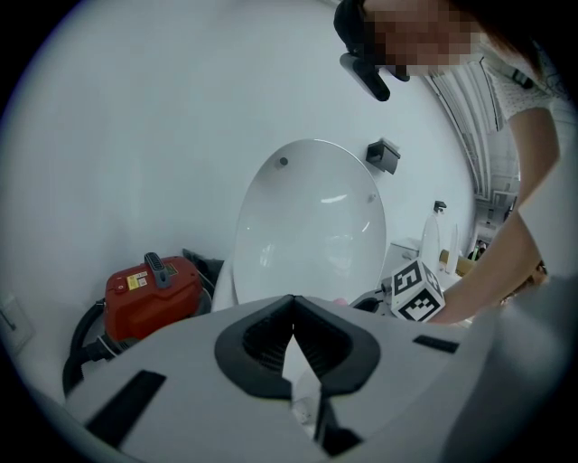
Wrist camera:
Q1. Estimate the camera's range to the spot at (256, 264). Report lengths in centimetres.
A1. about 22.5 cm

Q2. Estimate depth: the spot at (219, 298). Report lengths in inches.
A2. about 7.6 in

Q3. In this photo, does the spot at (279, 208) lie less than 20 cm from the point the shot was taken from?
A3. nope

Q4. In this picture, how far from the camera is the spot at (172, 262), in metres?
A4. about 0.330 m

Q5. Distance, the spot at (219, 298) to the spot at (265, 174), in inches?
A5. about 8.8 in

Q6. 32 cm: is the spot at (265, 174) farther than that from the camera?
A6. nope

